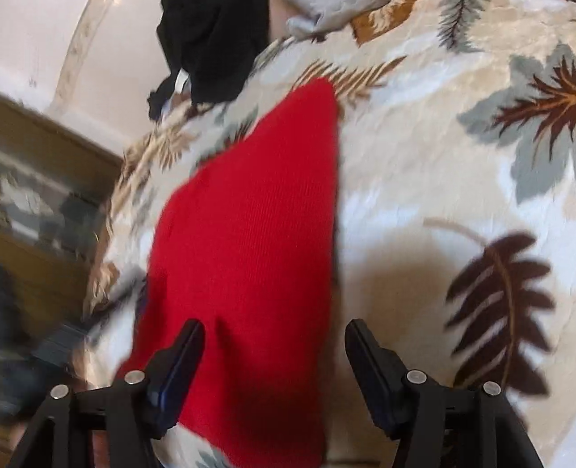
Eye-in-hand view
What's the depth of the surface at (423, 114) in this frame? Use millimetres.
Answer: 176 millimeters
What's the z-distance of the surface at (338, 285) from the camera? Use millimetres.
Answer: 166 millimeters
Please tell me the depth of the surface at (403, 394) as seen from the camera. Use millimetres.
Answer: 67 millimeters
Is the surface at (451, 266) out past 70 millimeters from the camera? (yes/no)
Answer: Yes
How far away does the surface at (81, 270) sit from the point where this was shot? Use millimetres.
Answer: 969 millimeters
